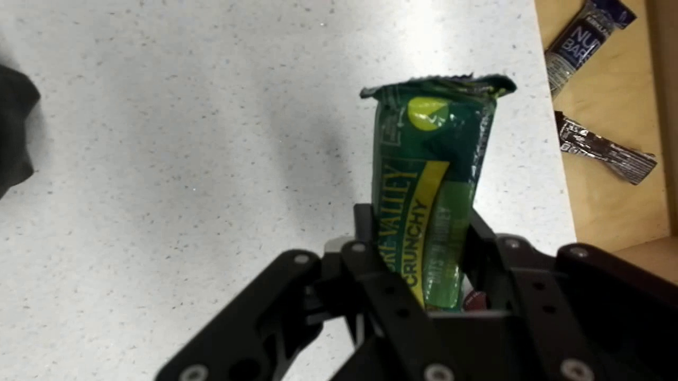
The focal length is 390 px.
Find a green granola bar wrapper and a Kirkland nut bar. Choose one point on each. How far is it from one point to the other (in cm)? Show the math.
Green granola bar wrapper: at (434, 117), depth ≈ 12.8 cm
Kirkland nut bar: at (606, 16), depth ≈ 36.9 cm
Gap across the image ≈ 26.1 cm
Depth gap = 36.9 − 12.8 = 24.1 cm
Total distance = √(gap across the image² + depth gap²) = √(26.1² + 24.1²) = 35.5 cm
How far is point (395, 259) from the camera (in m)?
0.150
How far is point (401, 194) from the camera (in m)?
0.141
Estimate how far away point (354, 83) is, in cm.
24.7
